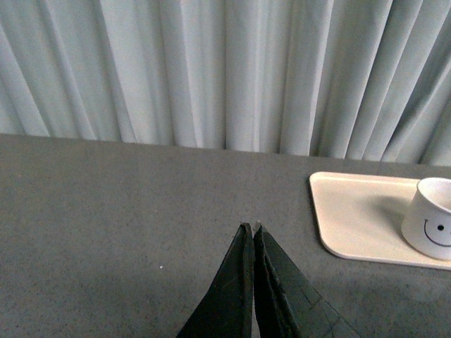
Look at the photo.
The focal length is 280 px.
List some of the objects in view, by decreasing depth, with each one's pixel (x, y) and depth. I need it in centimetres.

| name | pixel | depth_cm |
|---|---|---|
| gray curtain | [369, 79] | 55.5 |
| beige tray | [359, 217] | 48.4 |
| white smiley mug | [426, 224] | 38.5 |

